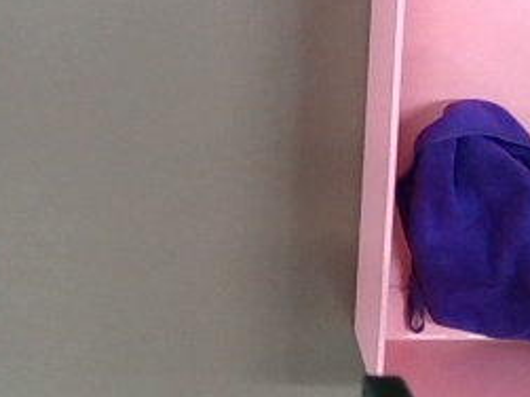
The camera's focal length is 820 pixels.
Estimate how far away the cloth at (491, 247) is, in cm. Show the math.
Actual size ≈ 16.5 cm
Opposite edges: (482, 333), (507, 113)
Apparent size = √((507 - 482)² + (333 - 113)²) = 221 px
Depth = focal length × actual size / apparent size = 820 × 16.5 / 221 = 61.2 cm
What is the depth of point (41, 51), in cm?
57.8
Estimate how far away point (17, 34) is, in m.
0.57
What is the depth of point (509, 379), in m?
0.57
